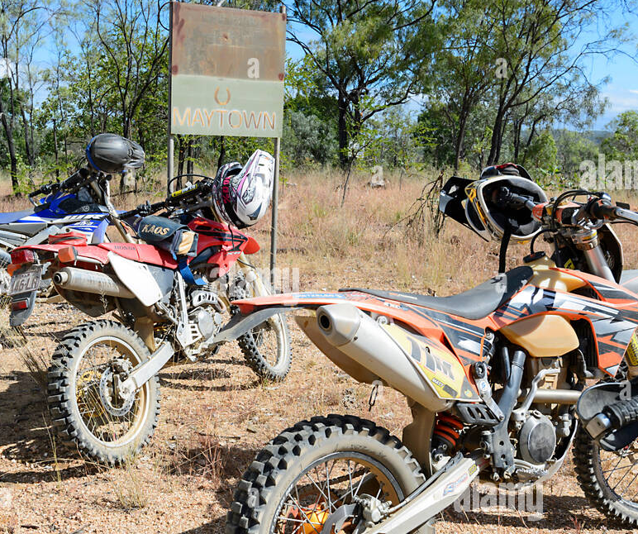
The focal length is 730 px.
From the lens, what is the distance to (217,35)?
24.1 ft

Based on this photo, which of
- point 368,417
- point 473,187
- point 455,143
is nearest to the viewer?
point 473,187

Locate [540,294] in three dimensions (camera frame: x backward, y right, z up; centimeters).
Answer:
(-300, 88, -12)

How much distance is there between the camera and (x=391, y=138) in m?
23.8

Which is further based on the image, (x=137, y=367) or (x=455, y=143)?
(x=455, y=143)

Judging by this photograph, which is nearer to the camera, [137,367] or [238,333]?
[238,333]

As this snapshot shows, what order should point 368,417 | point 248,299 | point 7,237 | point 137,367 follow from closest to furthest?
point 248,299, point 137,367, point 368,417, point 7,237

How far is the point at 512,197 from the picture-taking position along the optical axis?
3139 mm

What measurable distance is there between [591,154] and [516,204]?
40.6 m

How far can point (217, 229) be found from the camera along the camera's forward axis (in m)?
5.00

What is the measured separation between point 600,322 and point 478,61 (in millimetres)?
15731

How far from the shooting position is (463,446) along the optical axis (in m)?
2.78

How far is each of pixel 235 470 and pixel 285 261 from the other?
597 cm

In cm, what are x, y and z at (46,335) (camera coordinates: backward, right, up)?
(-671, -259, -64)

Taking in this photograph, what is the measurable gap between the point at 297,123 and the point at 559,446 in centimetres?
2928

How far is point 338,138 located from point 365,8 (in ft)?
16.5

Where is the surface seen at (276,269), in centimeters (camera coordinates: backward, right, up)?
(-872, -51, -3)

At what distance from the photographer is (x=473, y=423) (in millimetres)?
2663

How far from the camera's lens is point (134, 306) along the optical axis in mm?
4464

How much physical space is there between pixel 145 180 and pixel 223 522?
11.0m

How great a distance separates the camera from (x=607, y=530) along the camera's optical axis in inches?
140

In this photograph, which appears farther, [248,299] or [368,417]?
[368,417]

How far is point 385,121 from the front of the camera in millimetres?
24030
